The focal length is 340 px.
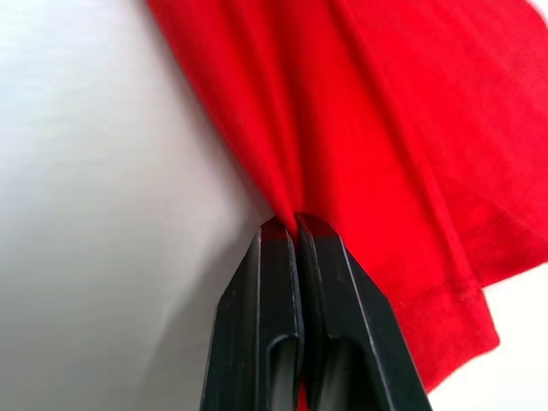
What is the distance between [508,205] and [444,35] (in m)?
0.076

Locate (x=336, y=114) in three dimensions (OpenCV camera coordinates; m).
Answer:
(0.020, -0.029, 0.106)

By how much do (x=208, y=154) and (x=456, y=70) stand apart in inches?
4.59

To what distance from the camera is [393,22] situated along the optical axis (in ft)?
0.436

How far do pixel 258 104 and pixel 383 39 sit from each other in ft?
0.219

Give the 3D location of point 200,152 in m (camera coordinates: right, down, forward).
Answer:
(-0.020, -0.014, 0.092)

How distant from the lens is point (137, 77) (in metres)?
0.092

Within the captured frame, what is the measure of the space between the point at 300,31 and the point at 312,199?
0.177ft

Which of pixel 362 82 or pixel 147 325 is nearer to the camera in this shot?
pixel 147 325

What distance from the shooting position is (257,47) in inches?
3.87

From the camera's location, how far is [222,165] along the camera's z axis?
0.301 ft

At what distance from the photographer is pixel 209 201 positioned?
0.091 meters

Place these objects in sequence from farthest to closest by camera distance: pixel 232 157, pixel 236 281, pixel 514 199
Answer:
pixel 514 199
pixel 232 157
pixel 236 281

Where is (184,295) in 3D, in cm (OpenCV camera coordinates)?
(-2.3, 2.3, 8.7)

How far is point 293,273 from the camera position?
6.6 cm

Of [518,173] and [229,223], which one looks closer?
[229,223]

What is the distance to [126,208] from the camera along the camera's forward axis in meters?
0.086

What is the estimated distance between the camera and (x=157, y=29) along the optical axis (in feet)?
0.307

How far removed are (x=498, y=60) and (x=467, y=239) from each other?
0.092 metres

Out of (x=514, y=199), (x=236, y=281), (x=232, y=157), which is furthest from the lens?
(x=514, y=199)

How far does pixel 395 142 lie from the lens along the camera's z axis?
115 millimetres

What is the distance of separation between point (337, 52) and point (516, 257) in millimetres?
96

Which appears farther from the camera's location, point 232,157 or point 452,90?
point 452,90
